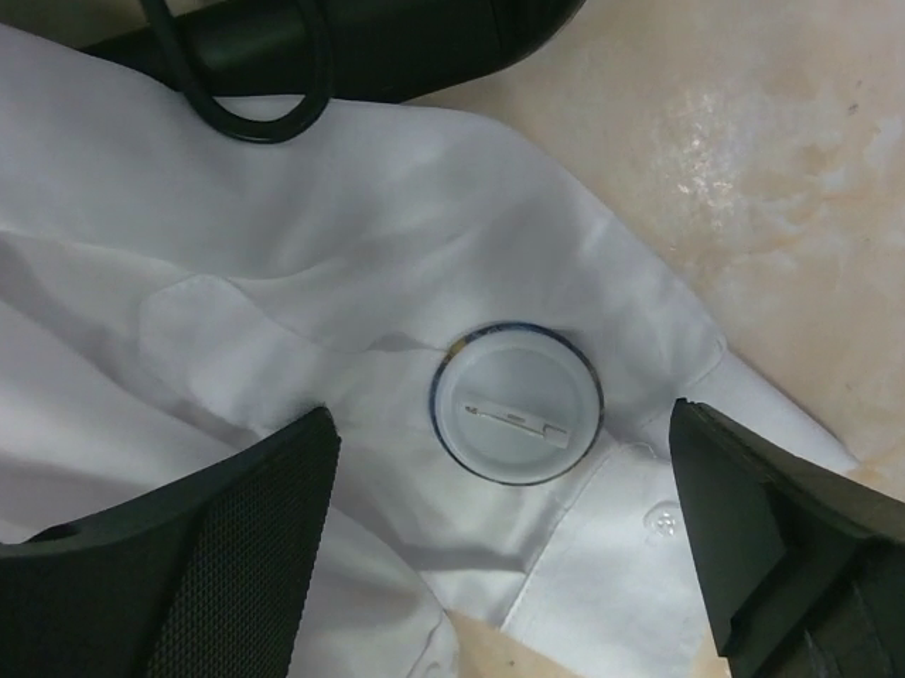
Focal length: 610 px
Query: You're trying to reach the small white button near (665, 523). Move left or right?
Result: The small white button near (665, 523)? right.
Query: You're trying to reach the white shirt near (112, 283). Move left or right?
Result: The white shirt near (112, 283)? left.
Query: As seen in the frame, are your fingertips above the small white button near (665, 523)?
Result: Yes.
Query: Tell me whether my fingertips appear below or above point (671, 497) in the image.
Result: In the image, the fingertips are above point (671, 497).
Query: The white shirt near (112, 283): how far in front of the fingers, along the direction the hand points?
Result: It's 16 mm.
